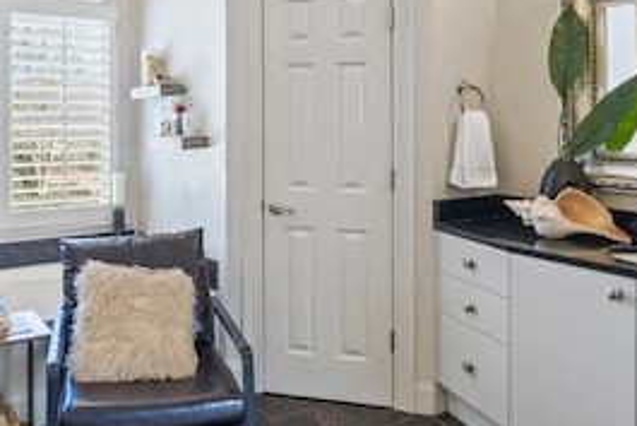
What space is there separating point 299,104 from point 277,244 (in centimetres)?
70

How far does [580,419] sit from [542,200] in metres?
0.81

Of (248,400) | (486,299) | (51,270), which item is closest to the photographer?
(248,400)

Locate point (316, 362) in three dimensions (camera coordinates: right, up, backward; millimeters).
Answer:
(-51, -702, -3184)

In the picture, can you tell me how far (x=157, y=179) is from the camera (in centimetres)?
363

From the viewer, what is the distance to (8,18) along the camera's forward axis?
10.5 ft

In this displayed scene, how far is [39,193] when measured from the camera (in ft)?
11.3

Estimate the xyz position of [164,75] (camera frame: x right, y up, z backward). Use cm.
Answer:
(-91, 80, -337)

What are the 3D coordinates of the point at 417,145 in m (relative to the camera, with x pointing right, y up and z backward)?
(0.43, 0.33, -2.92)

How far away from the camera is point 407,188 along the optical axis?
9.73ft

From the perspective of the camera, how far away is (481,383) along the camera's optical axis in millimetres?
2868

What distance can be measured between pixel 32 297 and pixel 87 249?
38.7 inches

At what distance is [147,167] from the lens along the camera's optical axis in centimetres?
371

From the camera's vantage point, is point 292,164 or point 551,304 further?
point 292,164

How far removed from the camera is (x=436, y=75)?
287 centimetres

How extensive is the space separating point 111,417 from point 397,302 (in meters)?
1.47

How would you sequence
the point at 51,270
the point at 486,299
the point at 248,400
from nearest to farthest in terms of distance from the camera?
the point at 248,400, the point at 486,299, the point at 51,270

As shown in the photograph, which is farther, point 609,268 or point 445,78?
point 445,78

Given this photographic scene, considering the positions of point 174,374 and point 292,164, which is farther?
point 292,164

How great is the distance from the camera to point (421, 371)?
3111mm

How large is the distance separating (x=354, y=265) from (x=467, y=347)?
586mm

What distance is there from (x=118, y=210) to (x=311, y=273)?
1.41 metres

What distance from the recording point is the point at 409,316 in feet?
10.0
